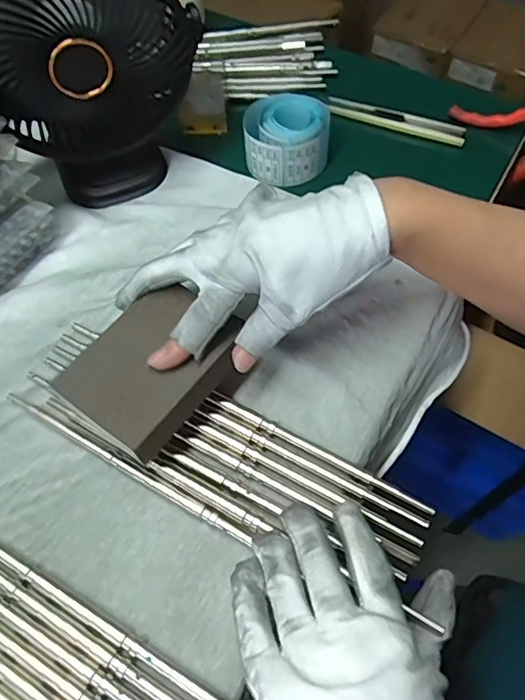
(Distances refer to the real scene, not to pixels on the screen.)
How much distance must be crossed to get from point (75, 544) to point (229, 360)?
0.136m

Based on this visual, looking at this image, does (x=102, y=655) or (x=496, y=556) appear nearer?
(x=102, y=655)

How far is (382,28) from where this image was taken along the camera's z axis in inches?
46.65

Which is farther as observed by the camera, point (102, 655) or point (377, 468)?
point (377, 468)

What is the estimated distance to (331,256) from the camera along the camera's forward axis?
0.271m

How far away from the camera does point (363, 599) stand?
0.247 metres

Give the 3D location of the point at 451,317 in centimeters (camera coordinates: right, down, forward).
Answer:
(13.9, -2.4, 38.8)

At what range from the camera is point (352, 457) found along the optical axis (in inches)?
12.51

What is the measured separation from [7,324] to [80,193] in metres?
0.125

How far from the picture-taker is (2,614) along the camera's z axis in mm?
279

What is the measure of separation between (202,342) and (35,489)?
0.141 metres

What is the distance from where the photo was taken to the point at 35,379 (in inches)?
13.88

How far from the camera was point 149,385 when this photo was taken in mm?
291

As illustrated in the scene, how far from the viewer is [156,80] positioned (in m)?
0.360

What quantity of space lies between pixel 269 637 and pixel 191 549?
7.1 centimetres

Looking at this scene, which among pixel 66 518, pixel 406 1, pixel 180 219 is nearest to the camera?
pixel 66 518

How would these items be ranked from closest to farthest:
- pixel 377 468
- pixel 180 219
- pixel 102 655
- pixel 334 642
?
pixel 334 642 < pixel 102 655 < pixel 377 468 < pixel 180 219

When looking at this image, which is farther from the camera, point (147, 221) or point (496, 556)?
point (496, 556)

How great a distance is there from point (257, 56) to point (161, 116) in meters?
0.186

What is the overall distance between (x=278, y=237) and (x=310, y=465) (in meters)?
0.134

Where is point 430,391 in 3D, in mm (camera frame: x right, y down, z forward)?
(126, 31, 397)

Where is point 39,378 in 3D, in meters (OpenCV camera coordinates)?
(-0.149, 0.019, 0.353)

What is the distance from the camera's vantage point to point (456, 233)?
0.274m
